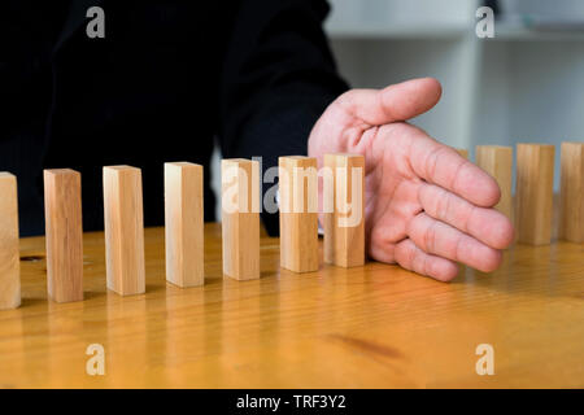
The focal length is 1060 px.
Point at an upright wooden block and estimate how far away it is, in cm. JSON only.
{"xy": [64, 235], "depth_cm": 59.7}
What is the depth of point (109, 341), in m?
0.534
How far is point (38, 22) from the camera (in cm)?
84.2
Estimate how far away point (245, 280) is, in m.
0.641
